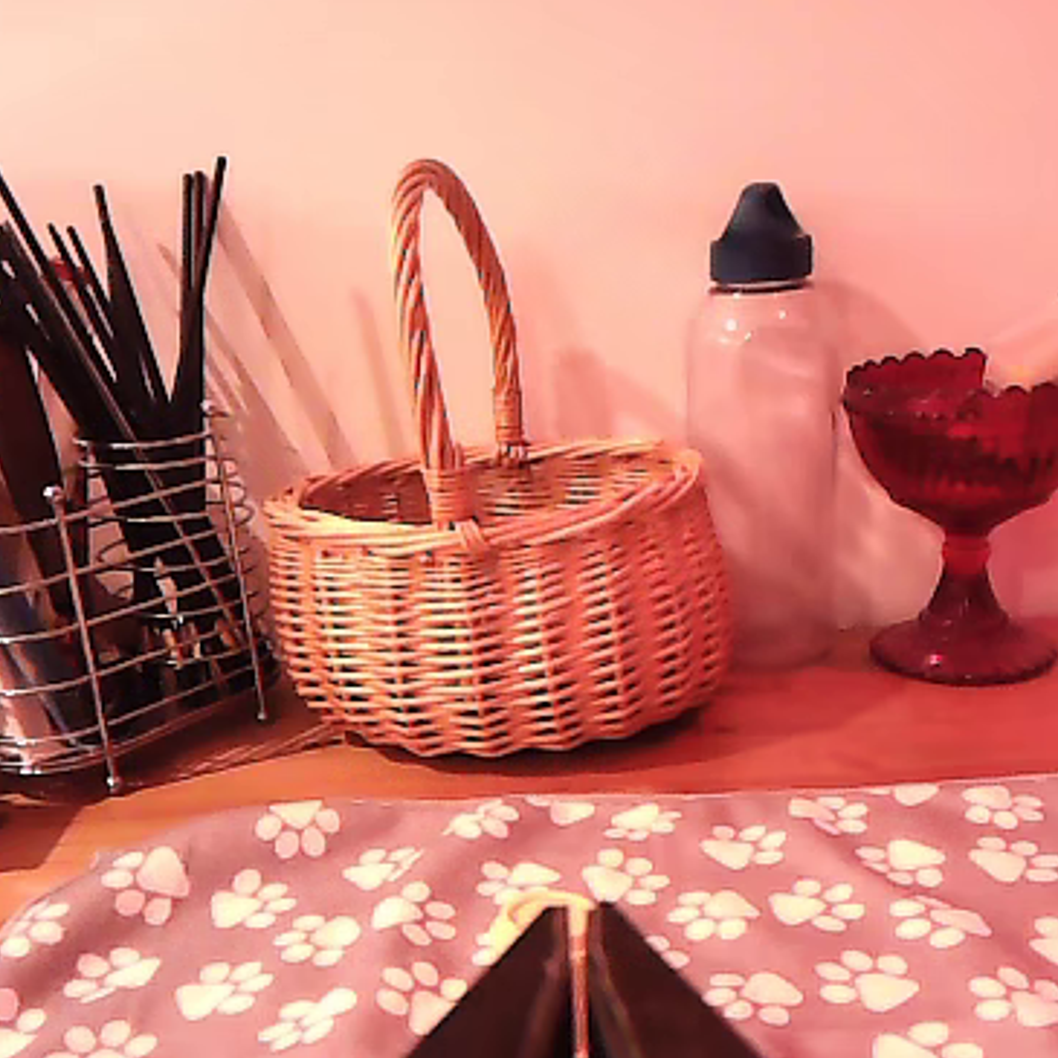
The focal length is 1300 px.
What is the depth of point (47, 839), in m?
0.580
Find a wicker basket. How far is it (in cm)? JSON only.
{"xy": [517, 598], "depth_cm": 55.5}
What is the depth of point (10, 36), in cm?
65.8
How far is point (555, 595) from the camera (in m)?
0.553
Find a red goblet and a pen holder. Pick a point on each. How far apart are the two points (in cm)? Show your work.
Red goblet: pixel (960, 453), depth ≈ 61.1 cm
Pen holder: pixel (137, 563), depth ≈ 62.6 cm
Gap across the image ≈ 39.2 cm
Depth gap = 62.6 - 61.1 = 1.5 cm
Straight-line distance = sqrt(gap across the image^2 + depth gap^2) = sqrt(39.2^2 + 1.5^2) = 39.2 cm
